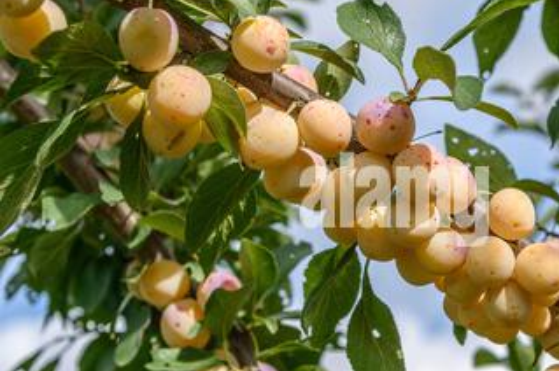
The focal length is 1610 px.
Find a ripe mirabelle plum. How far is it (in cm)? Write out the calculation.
Pixel: (268, 139)
Opposite edges: (253, 168), (284, 112)
Size in pixels = sqrt((284 - 253)^2 + (168 - 112)^2) = 64 px
Physical size ≈ 2.9 cm
Distance from the camera = focal length * physical size / size in pixels = 1610 * 2.9 / 64 = 73.0 cm
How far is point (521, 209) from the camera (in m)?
0.75
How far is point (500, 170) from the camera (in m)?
0.89
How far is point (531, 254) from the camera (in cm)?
74.9
